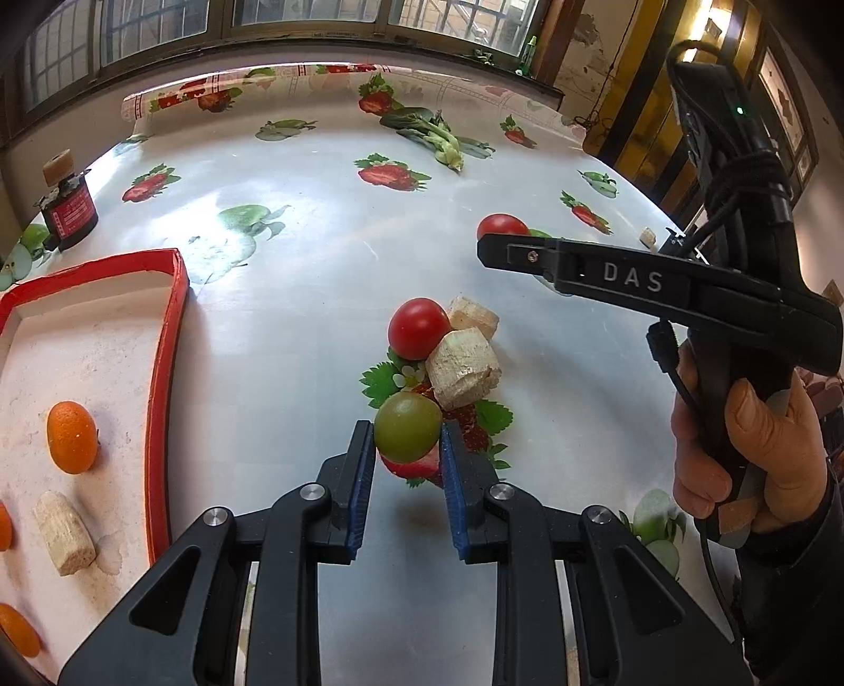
The width across the yellow-green round fruit @ x=409, y=420 works out to 0.9 in.
From where the picture was taken, the beige ridged chunk @ x=464, y=370 is about 5.6 in away.
